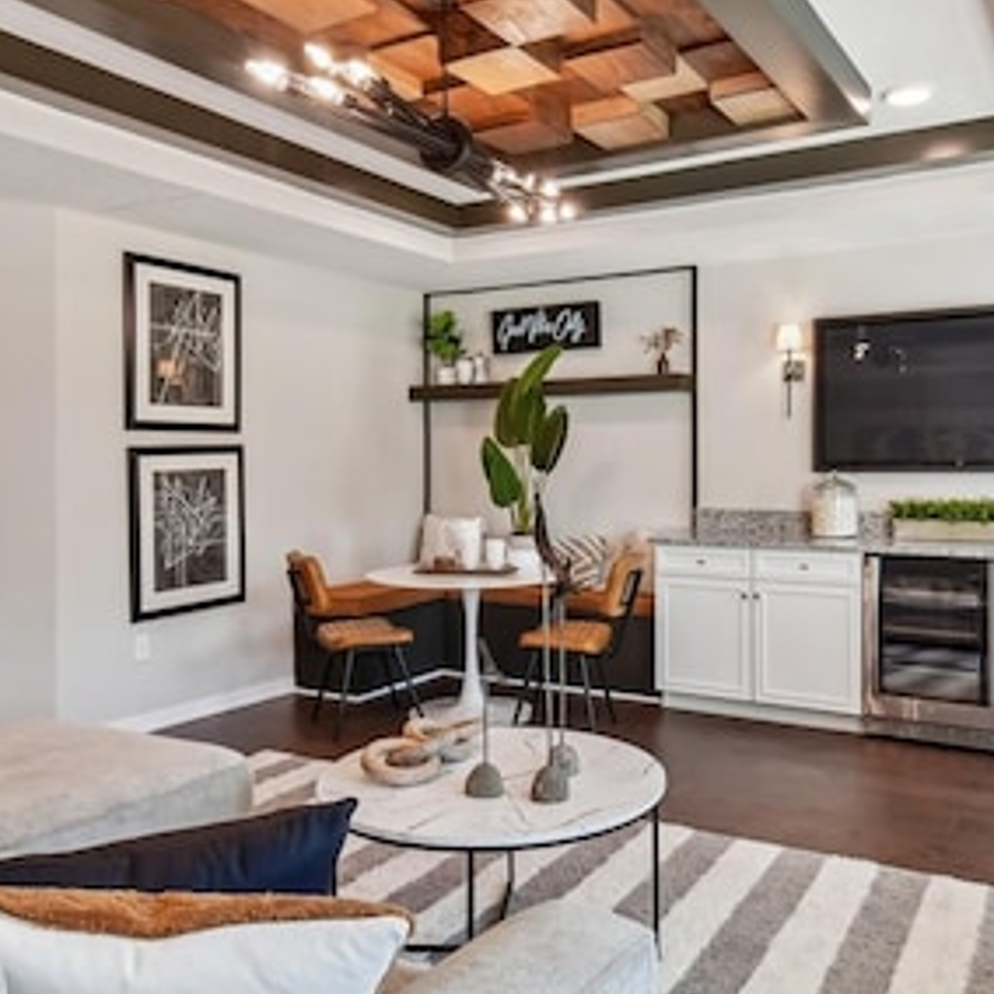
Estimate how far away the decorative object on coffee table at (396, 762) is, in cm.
252.5
